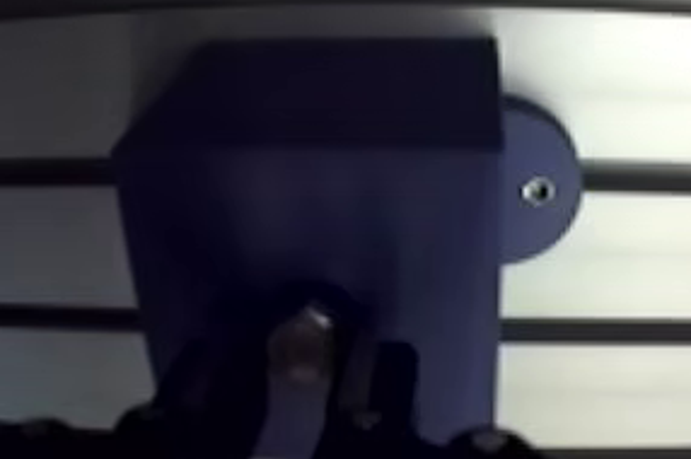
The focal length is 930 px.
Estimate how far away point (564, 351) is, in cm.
27.2
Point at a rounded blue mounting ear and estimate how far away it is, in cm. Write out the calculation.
Position in the image: (542, 184)
Edges: (541, 109), (541, 250)
Size in pixels = 250 - 109 = 141 px
Physical size ~ 3.7 cm
Depth = focal length * physical size / size in pixels = 930 * 3.7 / 141 = 24.4 cm
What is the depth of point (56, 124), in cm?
23.5
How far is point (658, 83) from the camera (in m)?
0.23
